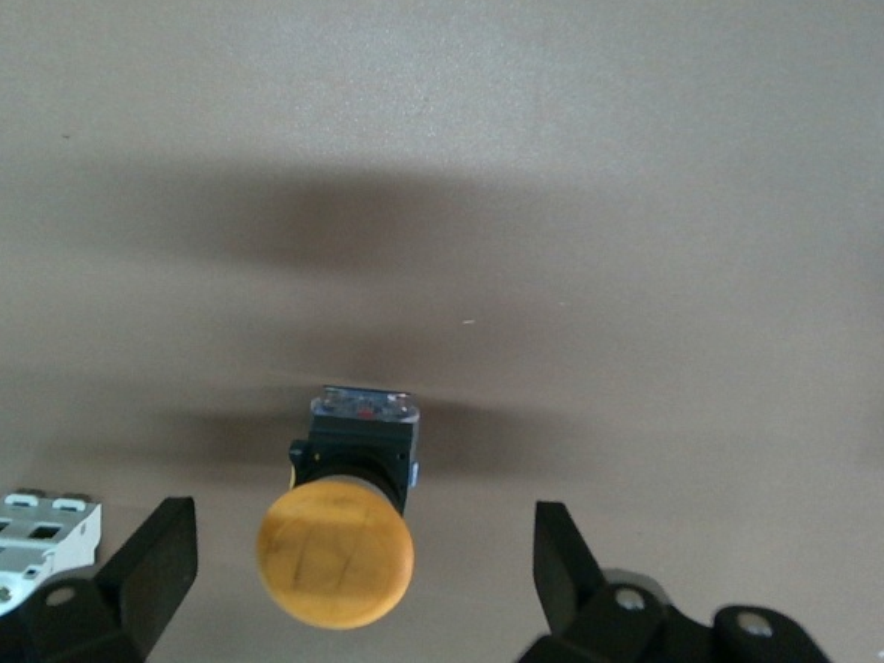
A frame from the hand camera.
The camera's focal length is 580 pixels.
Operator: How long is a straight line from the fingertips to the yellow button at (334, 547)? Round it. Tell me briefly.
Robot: Straight-line range from the fingertips to the yellow button at (334, 547): 3 cm.
